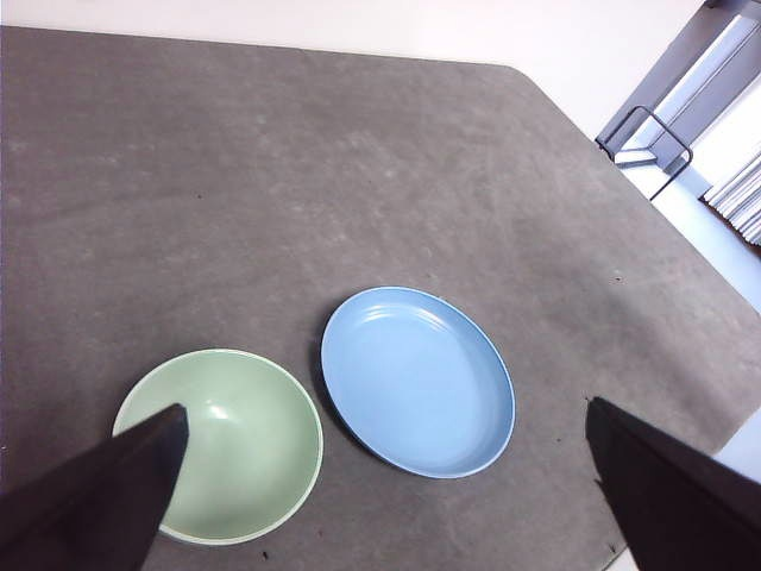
One statement says the green bowl located at (250, 470) is right of the image centre; another says it is left. Which should be rejected, the first or the second?
1: the first
2: the second
Answer:
1
Which edge of the photo, left or right, is the green bowl located at (250, 470) nearer to?
1: left
2: right
Answer:
1
